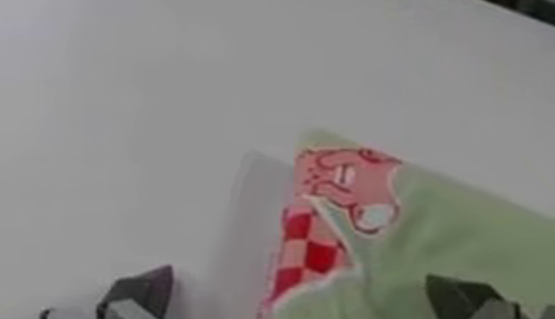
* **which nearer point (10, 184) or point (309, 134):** point (10, 184)
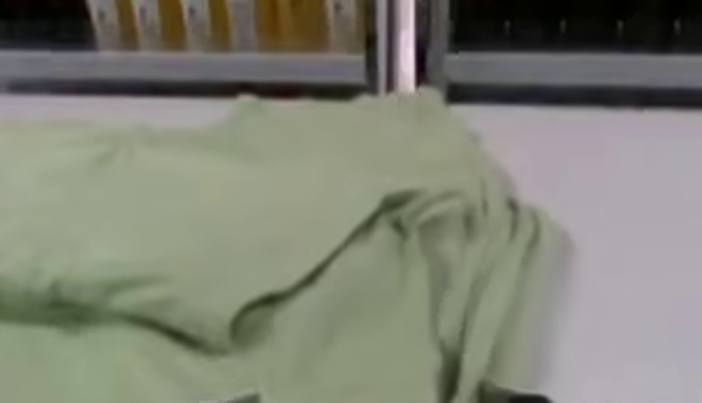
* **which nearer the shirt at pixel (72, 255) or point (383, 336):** point (383, 336)
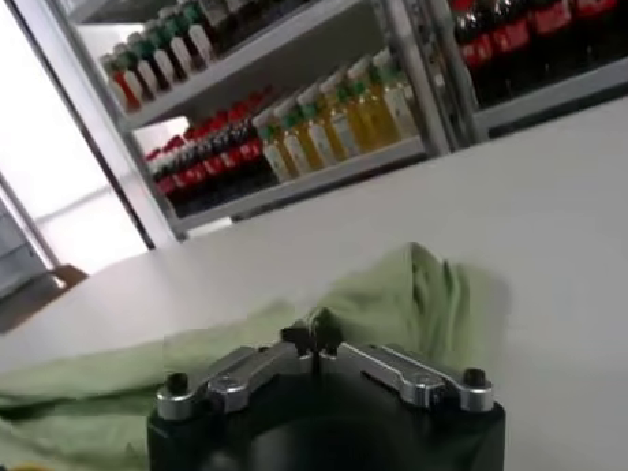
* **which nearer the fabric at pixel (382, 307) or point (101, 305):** the fabric at pixel (382, 307)
